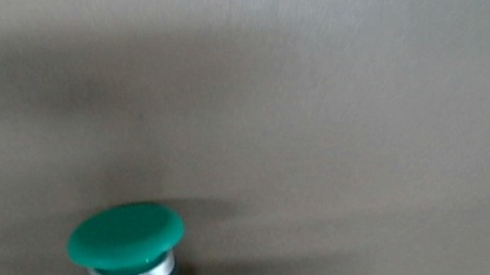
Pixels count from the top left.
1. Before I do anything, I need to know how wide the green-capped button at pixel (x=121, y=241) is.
Roughly 3.8 cm.
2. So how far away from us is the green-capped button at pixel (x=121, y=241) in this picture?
Roughly 17.1 cm.
